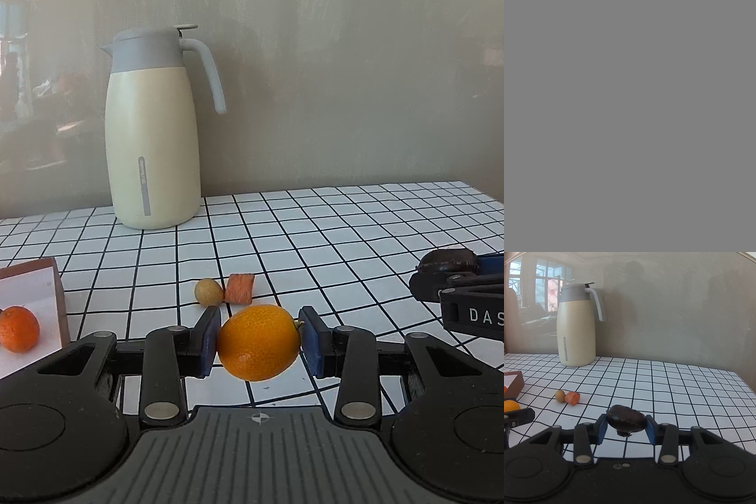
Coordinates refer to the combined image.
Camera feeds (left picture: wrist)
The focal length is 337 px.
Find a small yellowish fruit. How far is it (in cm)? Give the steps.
Location: (208, 291)
Opposite edges: (194, 293), (223, 291)
Span in pixels = √((223 − 194)² + (293 − 291)²) = 29 px
Actual span ≈ 2.7 cm
Distance = focal length × actual span ÷ span in pixels = 337 × 2.7 ÷ 29 = 31.4 cm
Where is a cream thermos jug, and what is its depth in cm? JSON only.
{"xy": [151, 139], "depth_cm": 39.0}
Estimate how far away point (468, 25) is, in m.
0.53
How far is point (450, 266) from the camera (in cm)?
19.2
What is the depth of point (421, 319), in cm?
28.4
